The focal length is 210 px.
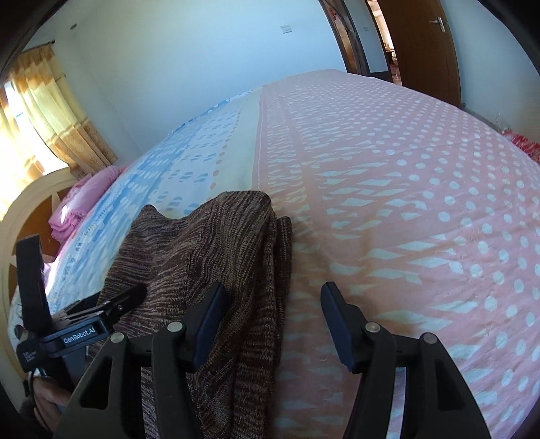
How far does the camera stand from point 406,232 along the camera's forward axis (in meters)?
0.116

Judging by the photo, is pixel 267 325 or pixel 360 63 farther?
pixel 360 63

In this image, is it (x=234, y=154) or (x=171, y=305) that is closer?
(x=171, y=305)

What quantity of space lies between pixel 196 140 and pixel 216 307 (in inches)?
21.84

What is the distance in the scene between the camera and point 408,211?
125 millimetres

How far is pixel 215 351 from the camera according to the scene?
0.300 feet

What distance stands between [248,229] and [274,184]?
0.327ft

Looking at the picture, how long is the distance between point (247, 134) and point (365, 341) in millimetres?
398

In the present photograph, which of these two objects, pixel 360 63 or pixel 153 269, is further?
pixel 360 63

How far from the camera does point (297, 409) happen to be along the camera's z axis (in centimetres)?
7.3

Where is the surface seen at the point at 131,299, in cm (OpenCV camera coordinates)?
(-12.4, 5.9, 14.5)

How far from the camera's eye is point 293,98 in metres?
0.470

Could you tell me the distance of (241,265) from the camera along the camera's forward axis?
0.396ft

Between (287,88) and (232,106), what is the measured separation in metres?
0.247

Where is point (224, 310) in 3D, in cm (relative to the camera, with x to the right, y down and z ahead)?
(-2.5, 4.1, 10.1)

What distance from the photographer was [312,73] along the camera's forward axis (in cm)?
79.7

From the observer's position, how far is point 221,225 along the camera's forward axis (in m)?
0.142
